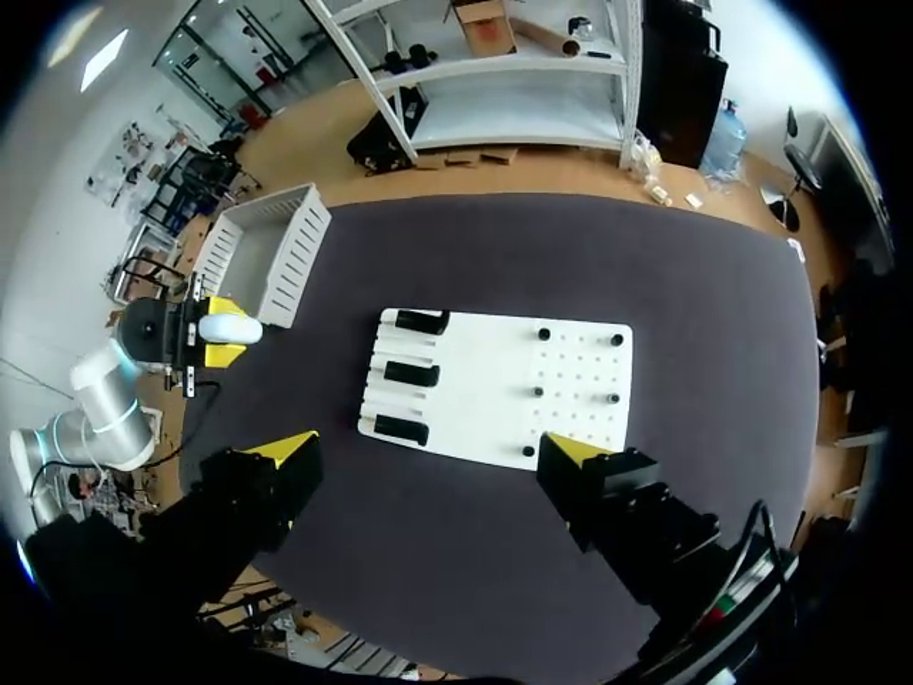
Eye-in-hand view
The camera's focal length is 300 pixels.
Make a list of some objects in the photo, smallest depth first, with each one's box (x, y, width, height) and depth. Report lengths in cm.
white pegboard: [358, 310, 275, 160]; 30.6 cm
white plastic basket: [195, 184, 136, 144]; 53.7 cm
white metal shelf: [411, 87, 212, 63]; 128.3 cm
cardboard box: [481, 146, 38, 20]; 131.0 cm
cardboard box: [447, 148, 34, 19]; 137.8 cm
cardboard box: [415, 153, 32, 17]; 144.3 cm
black backpack: [347, 88, 80, 88]; 146.9 cm

